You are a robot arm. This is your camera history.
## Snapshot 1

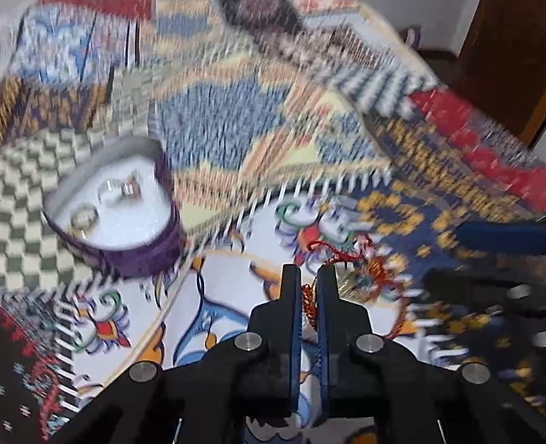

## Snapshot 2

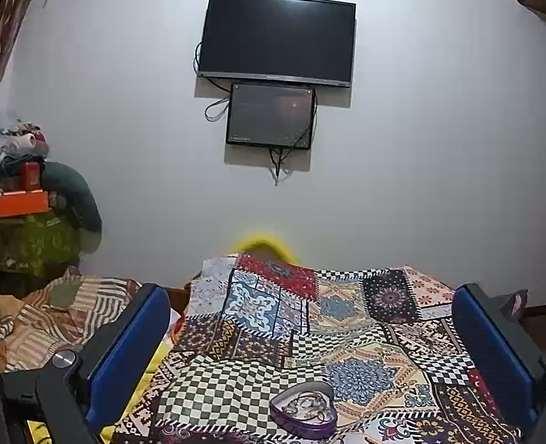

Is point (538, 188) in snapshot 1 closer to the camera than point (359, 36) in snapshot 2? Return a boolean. true
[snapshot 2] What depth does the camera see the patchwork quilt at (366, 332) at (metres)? 0.710
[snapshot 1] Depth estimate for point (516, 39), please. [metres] 1.286
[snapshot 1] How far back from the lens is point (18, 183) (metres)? 0.238
